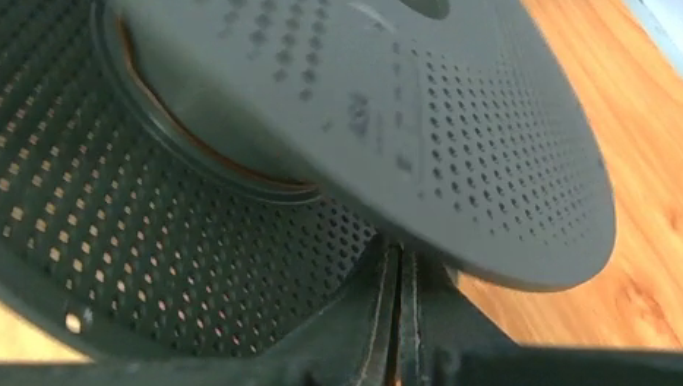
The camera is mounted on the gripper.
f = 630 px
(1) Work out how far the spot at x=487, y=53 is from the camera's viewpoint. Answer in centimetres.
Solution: Around 14.8 cm
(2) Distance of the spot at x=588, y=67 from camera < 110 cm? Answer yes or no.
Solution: Yes
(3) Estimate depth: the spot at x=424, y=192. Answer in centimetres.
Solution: Around 9.6 cm
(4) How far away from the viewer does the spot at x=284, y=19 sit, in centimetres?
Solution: Around 9.2 cm
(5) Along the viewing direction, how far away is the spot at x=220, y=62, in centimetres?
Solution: Around 7.7 cm
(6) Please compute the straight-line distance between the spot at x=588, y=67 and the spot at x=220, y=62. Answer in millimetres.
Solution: Around 465 mm
